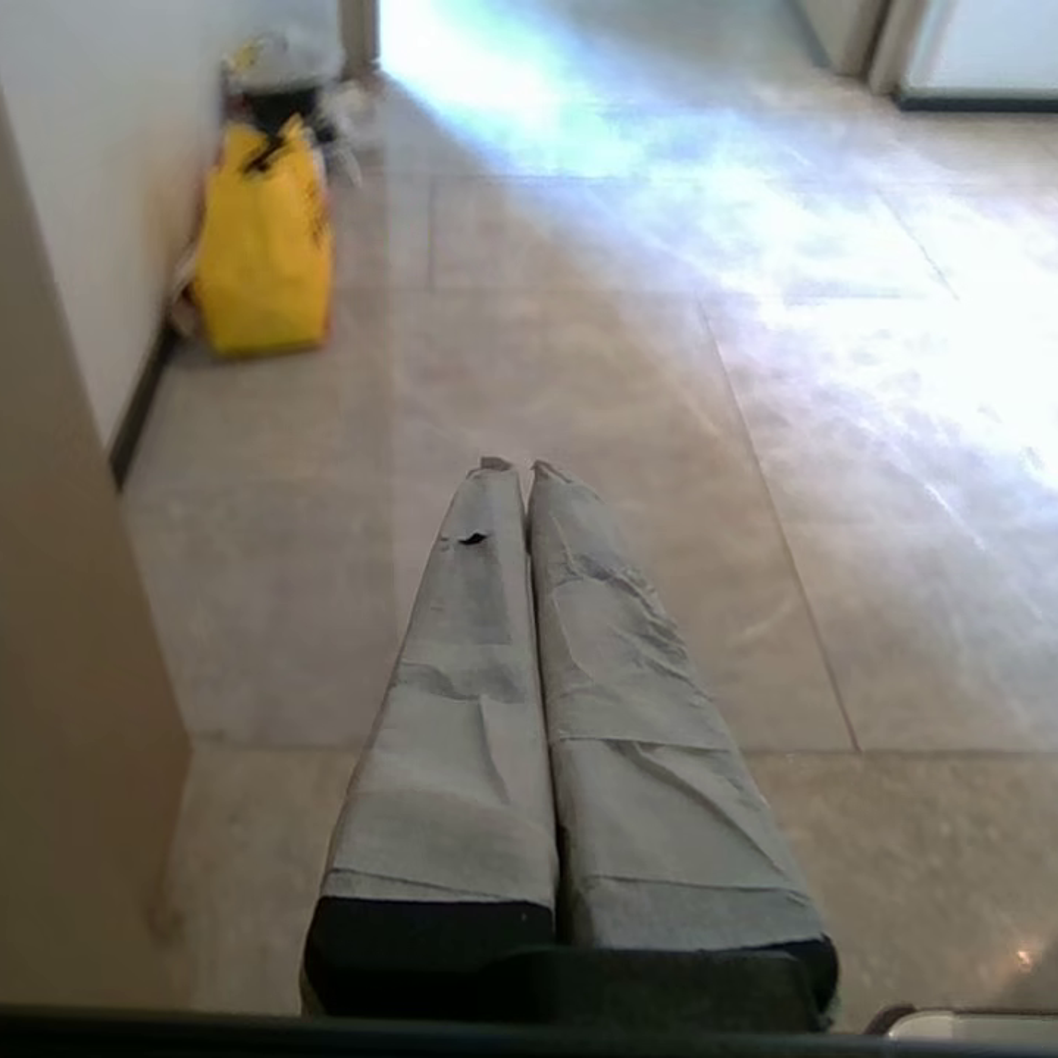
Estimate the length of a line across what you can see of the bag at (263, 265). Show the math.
Real span ≈ 28.9 cm
Edges: (263, 135), (263, 353)
Apparent span = 353 - 135 = 218 px
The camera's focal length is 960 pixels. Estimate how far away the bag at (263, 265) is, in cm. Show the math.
Distance = focal length * real span / apparent span = 960 * 28.9 / 218 = 127.3 cm
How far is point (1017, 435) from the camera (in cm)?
122.7
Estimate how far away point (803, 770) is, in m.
0.863
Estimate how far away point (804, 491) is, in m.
1.142
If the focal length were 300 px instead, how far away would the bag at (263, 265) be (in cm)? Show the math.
Distance = focal length * real span / apparent span = 300 * 28.9 / 218 = 39.8 cm
